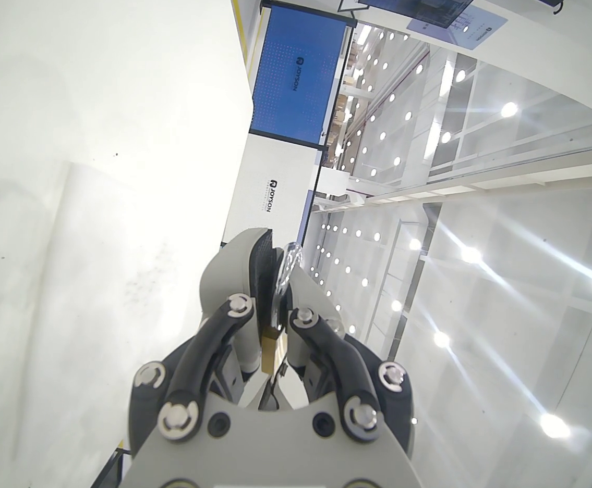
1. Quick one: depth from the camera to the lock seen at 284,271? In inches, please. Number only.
4.5
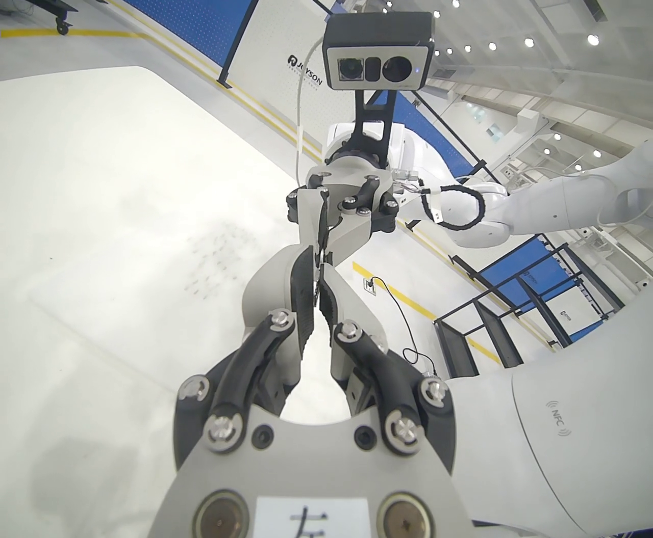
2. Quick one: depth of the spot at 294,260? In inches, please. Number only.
4.8
